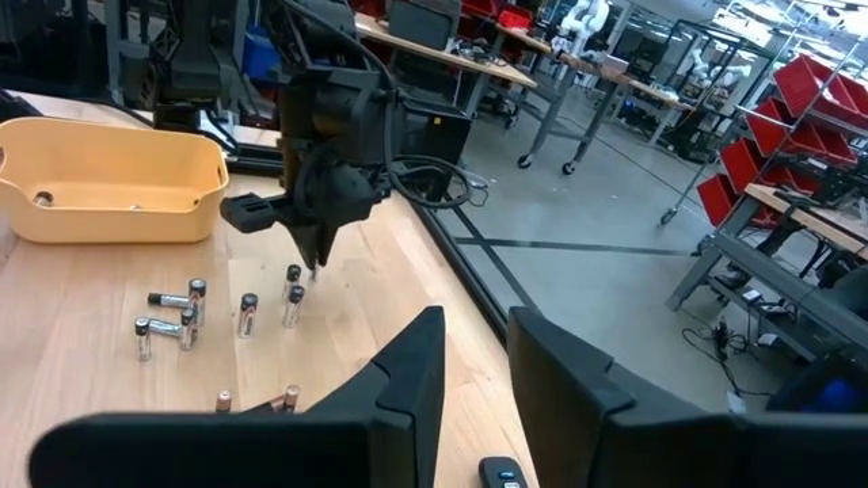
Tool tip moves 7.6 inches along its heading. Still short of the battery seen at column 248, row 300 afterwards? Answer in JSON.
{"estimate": true}

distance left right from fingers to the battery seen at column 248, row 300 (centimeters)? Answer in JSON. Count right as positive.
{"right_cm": -18.1}

